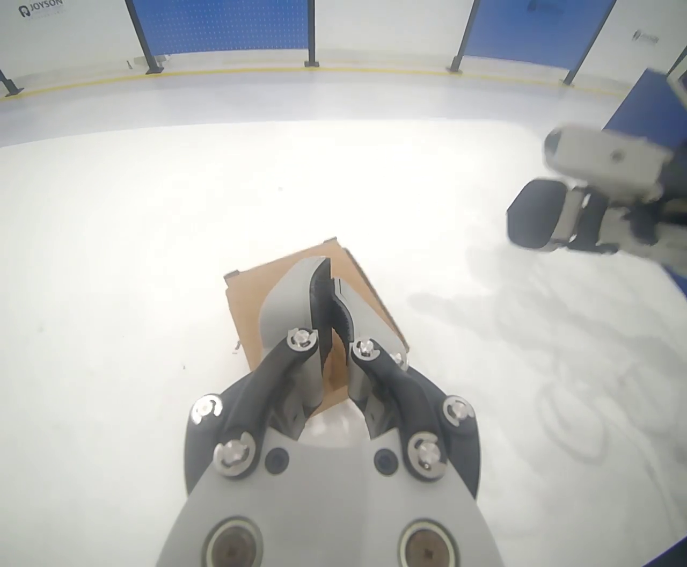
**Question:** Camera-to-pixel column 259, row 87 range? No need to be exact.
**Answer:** ~2.2 meters

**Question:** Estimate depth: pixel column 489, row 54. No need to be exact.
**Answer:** ~2.5 meters

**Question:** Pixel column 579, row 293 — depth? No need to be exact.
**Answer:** ~0.3 meters

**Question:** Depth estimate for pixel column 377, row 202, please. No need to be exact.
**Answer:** ~0.3 meters

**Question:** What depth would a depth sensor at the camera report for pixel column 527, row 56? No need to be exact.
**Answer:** ~2.5 meters

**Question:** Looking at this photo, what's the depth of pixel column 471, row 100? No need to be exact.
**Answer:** ~2.2 meters

